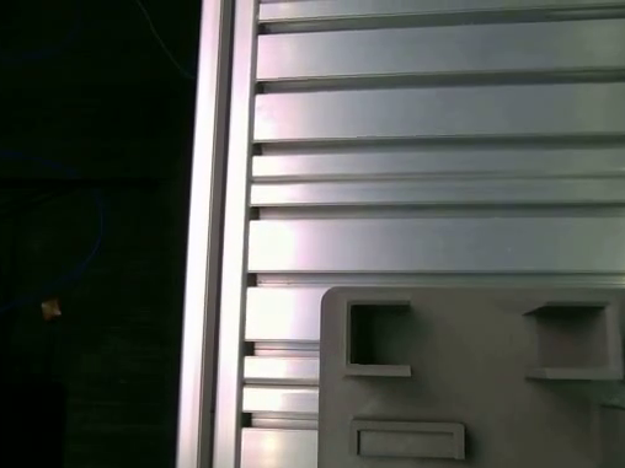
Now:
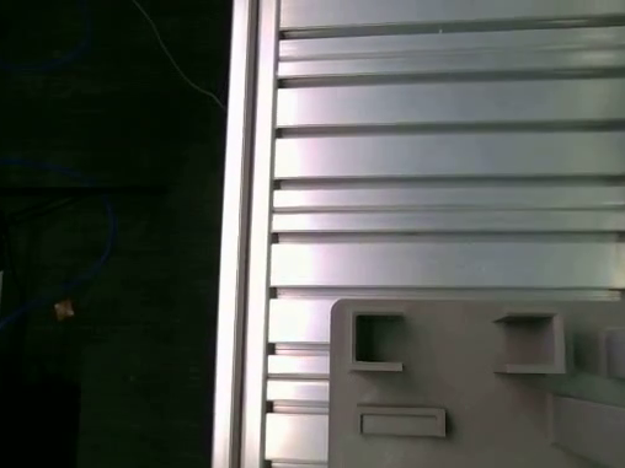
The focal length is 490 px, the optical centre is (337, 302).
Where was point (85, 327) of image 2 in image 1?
[73, 327]
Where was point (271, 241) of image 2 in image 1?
[249, 216]
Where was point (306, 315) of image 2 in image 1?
[292, 306]
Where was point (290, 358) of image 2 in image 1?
[272, 359]
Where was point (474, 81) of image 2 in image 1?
[495, 23]
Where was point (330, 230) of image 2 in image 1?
[320, 203]
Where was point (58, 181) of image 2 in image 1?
[45, 174]
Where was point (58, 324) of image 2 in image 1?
[44, 324]
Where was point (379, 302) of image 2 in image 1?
[380, 291]
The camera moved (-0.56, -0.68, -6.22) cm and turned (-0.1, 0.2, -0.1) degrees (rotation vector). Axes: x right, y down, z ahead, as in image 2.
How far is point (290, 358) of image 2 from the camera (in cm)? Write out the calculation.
In image 1: (272, 359)
Lens distortion: small
Without the rotation = (272, 359) rotated by (0.1, -0.2, 0.1) degrees = (270, 358)
Disparity in x = 270 − 290 = -20 px
Pixels from centre = 270 − 337 = -67 px
Depth = (focal length × move right − pixels from centre × move ahead) / disparity = (490 × (-0.56) − (-67) × (-6.22)) / (-20) = (-274.4 − 416.74) / (-20) = -691.14 / (-20) = 34.6 cm
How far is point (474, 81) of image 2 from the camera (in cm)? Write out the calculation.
In image 1: (495, 23)
Lens distortion: small
Without the rotation = (495, 23) rotated by (0.1, -0.2, 0.1) degrees = (494, 22)
Disparity in y = 22 − 81 = -59 px
Pixels from centre = 22 − 302 = -280 px
Depth = (focal length × move down − pixels from centre × move ahead) / disparity = (490 × (-0.68) − (-280) × (-6.22)) / (-59) = (-333.2 − 1741.6) / (-59) = -2074.8 / (-59) = 35.2 cm
